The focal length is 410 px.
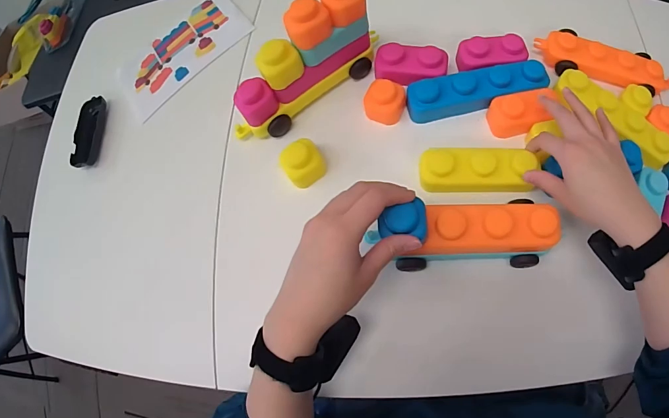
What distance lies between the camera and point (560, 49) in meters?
0.439

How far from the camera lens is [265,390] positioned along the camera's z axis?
31.5cm

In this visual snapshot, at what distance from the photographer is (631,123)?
0.391 m

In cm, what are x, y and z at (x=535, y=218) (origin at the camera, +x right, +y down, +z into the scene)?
(18.8, 0.9, 34.9)

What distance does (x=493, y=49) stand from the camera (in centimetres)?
44.4

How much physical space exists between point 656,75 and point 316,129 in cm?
46.5

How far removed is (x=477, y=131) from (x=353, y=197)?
0.222 metres

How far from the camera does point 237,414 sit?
340mm

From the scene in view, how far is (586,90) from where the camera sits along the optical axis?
407mm

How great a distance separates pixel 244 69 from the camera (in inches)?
21.31

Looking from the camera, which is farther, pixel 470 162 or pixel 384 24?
pixel 384 24

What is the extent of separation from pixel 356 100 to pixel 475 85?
146mm

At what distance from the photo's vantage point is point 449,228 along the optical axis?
0.365m

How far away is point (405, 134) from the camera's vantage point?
472 mm

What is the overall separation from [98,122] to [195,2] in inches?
9.58

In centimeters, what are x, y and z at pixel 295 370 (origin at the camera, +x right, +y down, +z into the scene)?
(-3.7, 12.7, 30.9)

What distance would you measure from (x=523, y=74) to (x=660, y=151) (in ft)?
0.659

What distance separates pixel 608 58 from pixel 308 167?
1.352ft

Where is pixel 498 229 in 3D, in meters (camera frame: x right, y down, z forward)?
(0.152, 0.019, 0.357)
